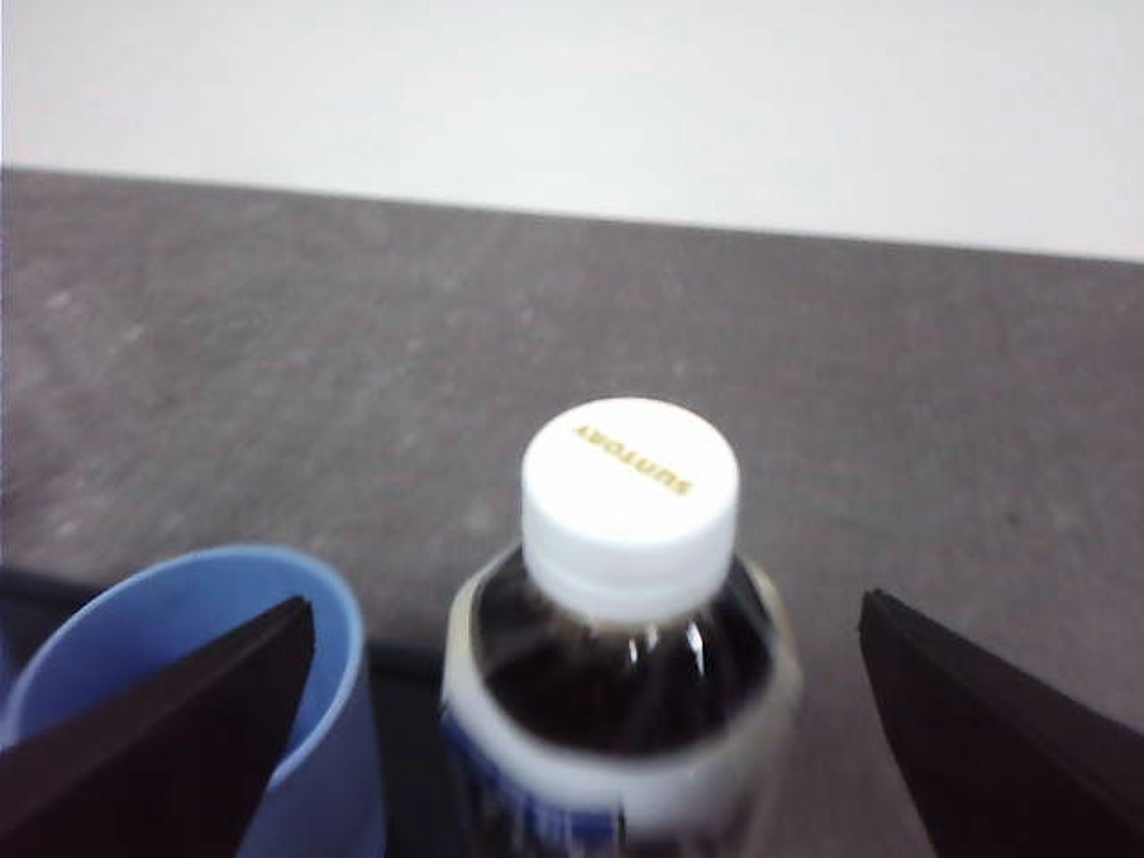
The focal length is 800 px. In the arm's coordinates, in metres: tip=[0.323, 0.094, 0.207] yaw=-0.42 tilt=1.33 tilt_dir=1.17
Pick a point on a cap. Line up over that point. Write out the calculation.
Cap: pixel (631, 478)
Where the gripper would land: (592, 619)
Error right in the image ≈ 0.008 m
Error up in the image ≈ 0.002 m
Image right, in the arm's axes = (cos(yaw), sin(yaw)) = (cos(-0.42), sin(-0.42)) = (0.913, -0.408)
Image up, in the arm's axes = (-sin(yaw), cos(yaw)) = (0.408, 0.913)
Move = error right × image right + error up × image up = 0.008 × (0.913, -0.408) + 0.002 × (0.408, 0.913) = (0.008, -0.001) m
New position = tip + move = (0.323, 0.094) + (0.008, -0.001) = (0.331, 0.093) m
Distance to move = √(0.008² + (-0.001)²) = 0.008 m
Lined up before moving (within 0.02 m)? 0.008 < 0.02, so yes
